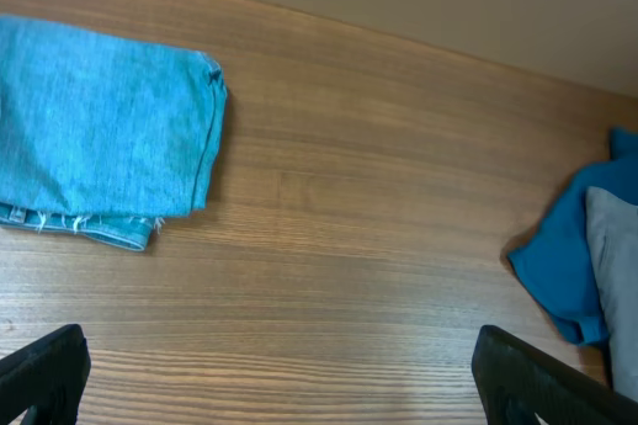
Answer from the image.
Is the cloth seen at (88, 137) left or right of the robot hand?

left

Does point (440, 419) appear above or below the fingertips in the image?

below

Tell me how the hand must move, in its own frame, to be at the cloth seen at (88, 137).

206 mm left, 48 mm down, 335 mm forward

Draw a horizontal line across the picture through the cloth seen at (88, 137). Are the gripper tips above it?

no

